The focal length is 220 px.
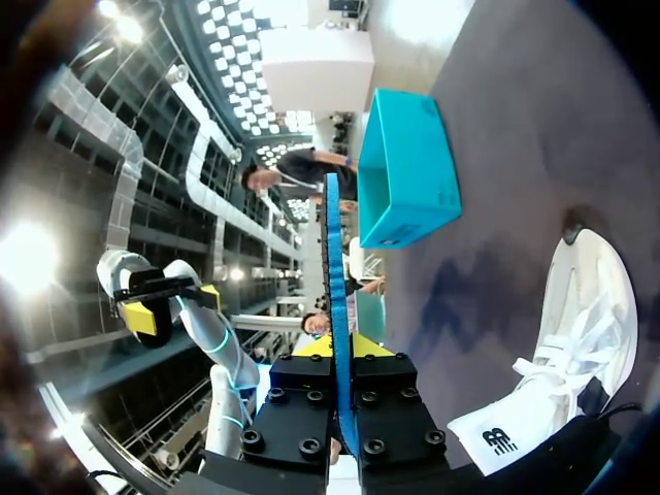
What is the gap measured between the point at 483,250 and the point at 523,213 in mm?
100

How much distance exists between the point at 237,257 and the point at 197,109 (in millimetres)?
4909

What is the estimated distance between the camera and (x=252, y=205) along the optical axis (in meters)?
7.184

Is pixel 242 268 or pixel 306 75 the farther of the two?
pixel 242 268

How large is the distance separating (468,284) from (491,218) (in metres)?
0.121

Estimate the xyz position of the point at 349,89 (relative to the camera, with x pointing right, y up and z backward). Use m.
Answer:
(0.115, 4.119, -4.313)

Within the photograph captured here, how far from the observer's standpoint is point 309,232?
7.473m

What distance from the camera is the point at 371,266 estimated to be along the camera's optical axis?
2485mm

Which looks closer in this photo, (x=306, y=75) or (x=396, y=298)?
(x=396, y=298)

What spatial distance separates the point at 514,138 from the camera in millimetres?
189

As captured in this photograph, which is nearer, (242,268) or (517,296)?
(517,296)

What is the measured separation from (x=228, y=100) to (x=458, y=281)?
741.2 centimetres

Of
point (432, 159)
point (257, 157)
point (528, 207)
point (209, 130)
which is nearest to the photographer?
point (528, 207)

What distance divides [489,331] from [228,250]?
7534 millimetres

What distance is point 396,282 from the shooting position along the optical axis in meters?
0.750

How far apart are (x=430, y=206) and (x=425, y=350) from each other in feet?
1.167

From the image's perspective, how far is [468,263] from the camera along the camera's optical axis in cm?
32.9

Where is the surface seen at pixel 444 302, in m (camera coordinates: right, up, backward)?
(0.208, -0.102, -0.408)

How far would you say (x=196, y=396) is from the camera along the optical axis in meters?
4.349

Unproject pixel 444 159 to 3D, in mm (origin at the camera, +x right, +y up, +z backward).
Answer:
(190, 178, -352)

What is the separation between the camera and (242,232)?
6.888 meters

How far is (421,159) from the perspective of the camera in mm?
346

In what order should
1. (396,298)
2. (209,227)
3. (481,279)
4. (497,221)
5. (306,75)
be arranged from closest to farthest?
1. (497,221)
2. (481,279)
3. (396,298)
4. (306,75)
5. (209,227)
